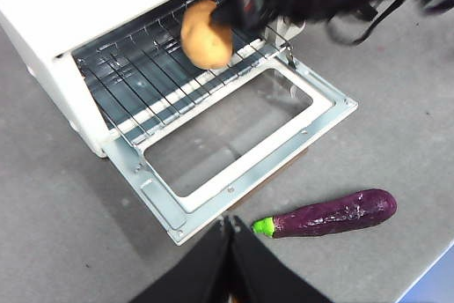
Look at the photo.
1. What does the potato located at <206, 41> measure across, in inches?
2.4 in wide.
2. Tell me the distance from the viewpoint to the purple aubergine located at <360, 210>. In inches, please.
17.5 in, roughly.
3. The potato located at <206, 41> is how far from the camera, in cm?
I'd say 46.4 cm.
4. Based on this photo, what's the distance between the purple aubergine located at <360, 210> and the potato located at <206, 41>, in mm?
Straight line: 259 mm.
